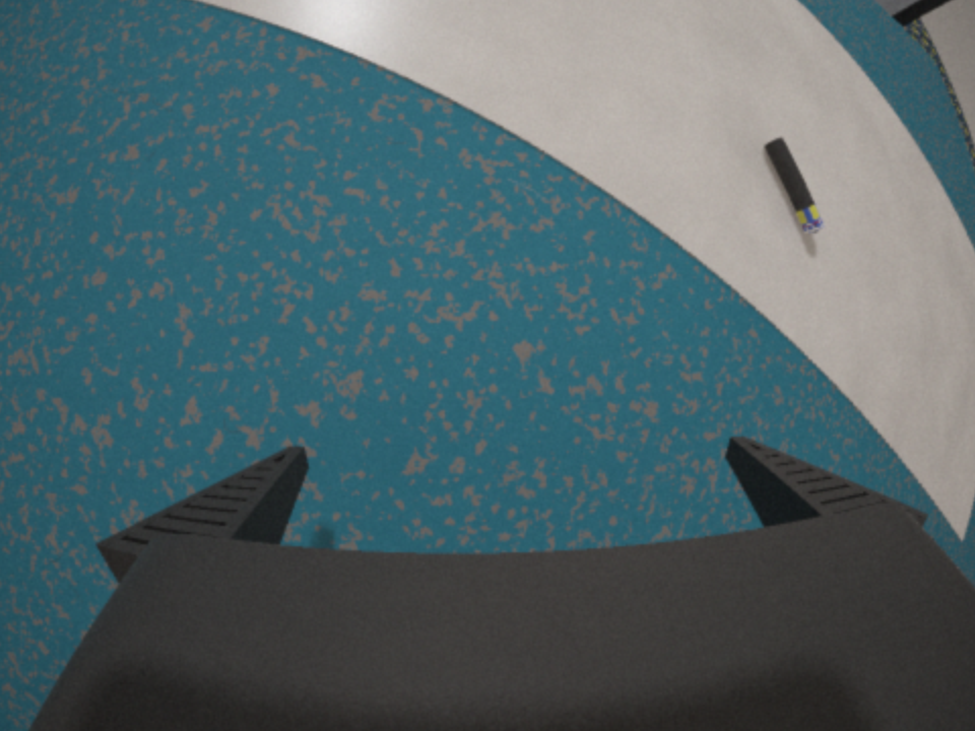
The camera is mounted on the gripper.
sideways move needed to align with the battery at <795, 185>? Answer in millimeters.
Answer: right 127
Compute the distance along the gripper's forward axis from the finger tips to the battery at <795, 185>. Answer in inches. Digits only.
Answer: 3.6
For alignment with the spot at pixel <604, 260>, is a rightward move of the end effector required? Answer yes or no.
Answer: yes
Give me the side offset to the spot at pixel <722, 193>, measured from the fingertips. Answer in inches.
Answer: right 3.4
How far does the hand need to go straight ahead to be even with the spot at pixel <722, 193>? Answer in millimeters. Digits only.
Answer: 85
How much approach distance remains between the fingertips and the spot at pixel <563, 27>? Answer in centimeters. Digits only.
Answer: 9.7
